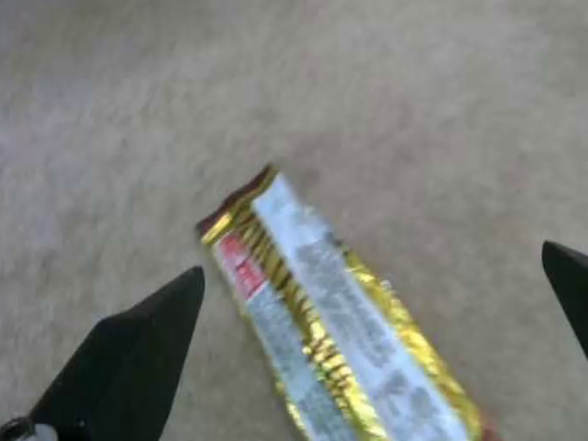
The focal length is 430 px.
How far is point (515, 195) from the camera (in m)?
0.258
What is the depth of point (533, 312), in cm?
22.6
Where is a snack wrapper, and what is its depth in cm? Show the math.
Location: (350, 352)
Edge pixels: (284, 399), (419, 330)
Size in pixels = sqrt((419 - 284)^2 + (399 - 330)^2) = 152 px
Physical size ≈ 7.2 cm
Depth = focal length * physical size / size in pixels = 430 * 7.2 / 152 = 20.4 cm
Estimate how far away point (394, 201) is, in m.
0.253
